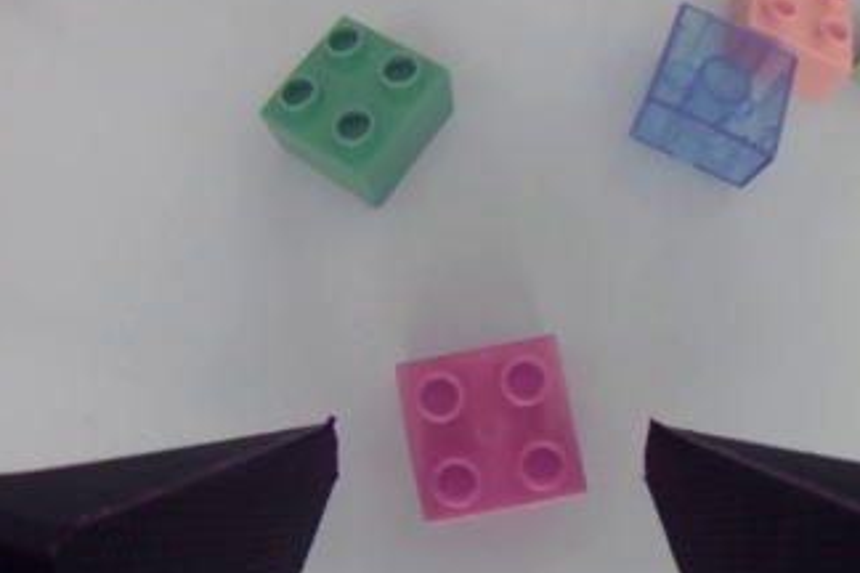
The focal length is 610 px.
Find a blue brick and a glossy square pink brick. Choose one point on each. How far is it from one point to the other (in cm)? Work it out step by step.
Blue brick: at (715, 110), depth ≈ 12.3 cm
Glossy square pink brick: at (484, 401), depth ≈ 11.4 cm
Difference in the image plane ≈ 7.9 cm
Depth difference = 12.3 - 11.4 = 0.9 cm
Distance = √(difference in the image plane² + depth difference²) = √(7.9² + 0.9²) = 8.0 cm
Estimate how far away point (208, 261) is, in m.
0.14
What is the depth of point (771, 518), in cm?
6.7
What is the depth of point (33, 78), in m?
0.15
